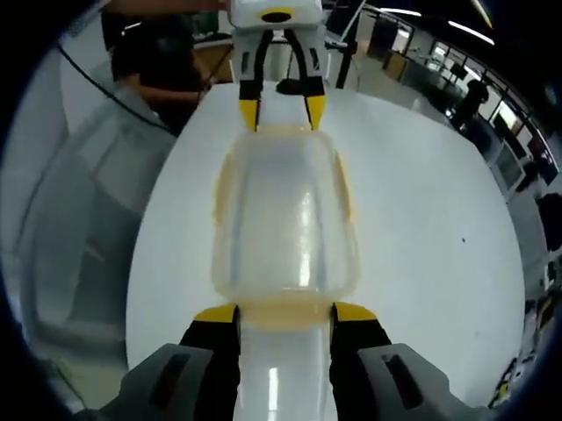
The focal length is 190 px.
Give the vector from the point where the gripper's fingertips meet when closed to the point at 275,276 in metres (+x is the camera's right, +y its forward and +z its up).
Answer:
(-0.019, 0.047, -0.004)

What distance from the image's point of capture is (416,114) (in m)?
0.480

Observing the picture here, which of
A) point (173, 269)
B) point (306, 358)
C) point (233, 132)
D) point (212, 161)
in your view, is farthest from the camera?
point (233, 132)

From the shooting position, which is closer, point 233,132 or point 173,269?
point 173,269

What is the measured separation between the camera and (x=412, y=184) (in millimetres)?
296

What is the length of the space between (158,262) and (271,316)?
181 millimetres

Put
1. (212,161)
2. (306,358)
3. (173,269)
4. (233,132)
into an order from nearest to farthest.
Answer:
1. (306,358)
2. (173,269)
3. (212,161)
4. (233,132)

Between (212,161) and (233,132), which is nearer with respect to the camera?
(212,161)

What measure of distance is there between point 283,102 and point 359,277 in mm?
405

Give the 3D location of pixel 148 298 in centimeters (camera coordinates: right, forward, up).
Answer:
(-17.4, 17.6, -10.7)

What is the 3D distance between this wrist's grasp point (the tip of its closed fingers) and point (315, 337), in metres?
0.099

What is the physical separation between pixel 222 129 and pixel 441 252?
0.468 metres

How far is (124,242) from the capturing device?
0.694 feet

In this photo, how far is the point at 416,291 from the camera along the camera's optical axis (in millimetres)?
202

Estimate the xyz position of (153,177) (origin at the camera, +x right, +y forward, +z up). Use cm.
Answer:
(-23.7, 27.3, 7.0)

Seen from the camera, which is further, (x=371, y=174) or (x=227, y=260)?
(x=371, y=174)

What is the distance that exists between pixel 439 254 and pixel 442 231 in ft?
0.166

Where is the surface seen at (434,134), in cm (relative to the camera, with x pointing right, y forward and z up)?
(50.9, 42.9, 27.7)

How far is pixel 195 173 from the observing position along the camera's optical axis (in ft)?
0.887

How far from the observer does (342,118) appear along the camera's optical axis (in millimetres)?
373

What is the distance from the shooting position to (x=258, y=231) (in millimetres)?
196

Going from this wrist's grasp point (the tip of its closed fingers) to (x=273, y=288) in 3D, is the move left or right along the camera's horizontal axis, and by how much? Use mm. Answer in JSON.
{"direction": "left", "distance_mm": 21}

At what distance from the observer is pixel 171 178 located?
0.863ft

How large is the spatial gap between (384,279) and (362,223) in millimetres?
85

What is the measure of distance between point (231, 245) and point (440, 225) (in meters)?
0.357

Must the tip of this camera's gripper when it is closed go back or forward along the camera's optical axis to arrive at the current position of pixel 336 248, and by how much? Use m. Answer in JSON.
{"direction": "forward", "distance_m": 0.077}

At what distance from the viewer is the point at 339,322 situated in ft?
0.268
